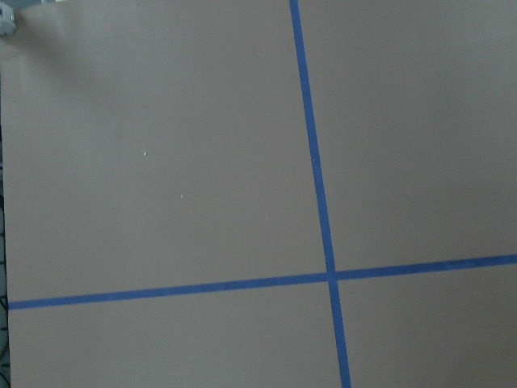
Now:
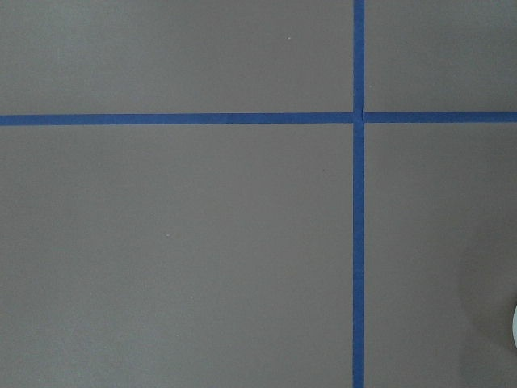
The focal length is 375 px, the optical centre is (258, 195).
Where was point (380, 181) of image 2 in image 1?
[358, 329]
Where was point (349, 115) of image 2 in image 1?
[323, 275]
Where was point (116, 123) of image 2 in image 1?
[138, 296]
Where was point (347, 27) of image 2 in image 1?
[313, 202]
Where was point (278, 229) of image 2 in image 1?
[276, 378]
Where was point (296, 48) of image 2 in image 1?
[274, 223]
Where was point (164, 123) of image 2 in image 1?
[175, 293]
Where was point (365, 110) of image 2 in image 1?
[336, 269]
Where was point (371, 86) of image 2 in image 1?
[339, 247]
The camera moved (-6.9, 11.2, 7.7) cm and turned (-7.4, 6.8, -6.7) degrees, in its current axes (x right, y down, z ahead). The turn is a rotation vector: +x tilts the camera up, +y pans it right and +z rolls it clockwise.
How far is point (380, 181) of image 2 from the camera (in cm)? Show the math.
Match in image 1: (358, 329)
Lens distortion: small
Without the rotation = (358, 329) rotated by (7.4, -6.8, 6.7) degrees = (296, 282)
Disparity in y = 282 − 181 = 101 px
Pixels from centre = 282 − 195 = 87 px
Depth = (focal length × move down − pixels from centre × move ahead) ÷ disparity = (375 × 11.2 − 87 × 7.7) ÷ 101 = (4200 − 669.9) ÷ 101 = 3530.1 ÷ 101 = 35.0 cm
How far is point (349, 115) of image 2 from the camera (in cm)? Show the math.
Match in image 1: (323, 275)
Lens distortion: small
Without the rotation = (323, 275) rotated by (7.4, -6.8, 6.7) degrees = (270, 229)
Disparity in y = 229 − 115 = 114 px
Pixels from centre = 229 − 195 = 34 px
Depth = (focal length × move down − pixels from centre × move ahead) ÷ disparity = (375 × 11.2 − 34 × 7.7) ÷ 114 = (4200 − 261.8) ÷ 114 = 3938.2 ÷ 114 = 34.5 cm
